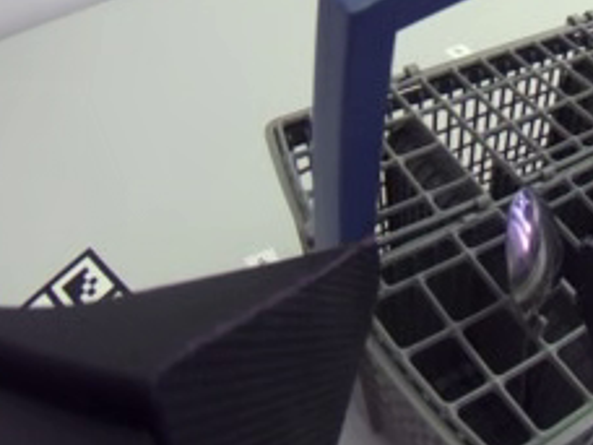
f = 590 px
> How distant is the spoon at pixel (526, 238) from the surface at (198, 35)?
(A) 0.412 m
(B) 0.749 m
A
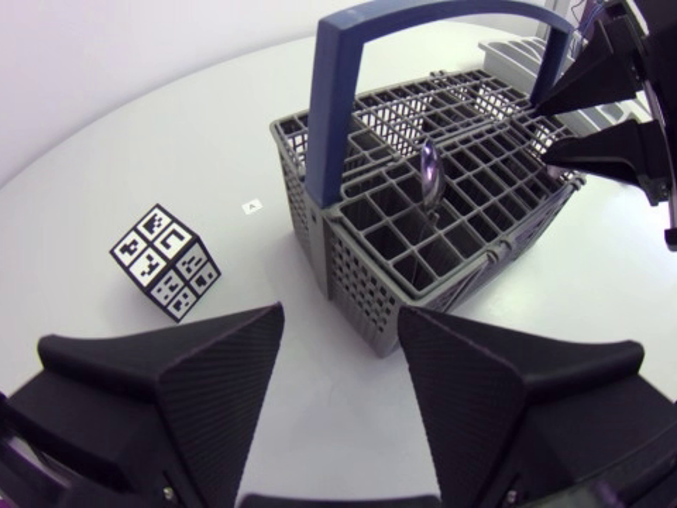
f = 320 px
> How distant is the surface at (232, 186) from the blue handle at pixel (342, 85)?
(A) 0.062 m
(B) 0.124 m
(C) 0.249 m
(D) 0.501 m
C
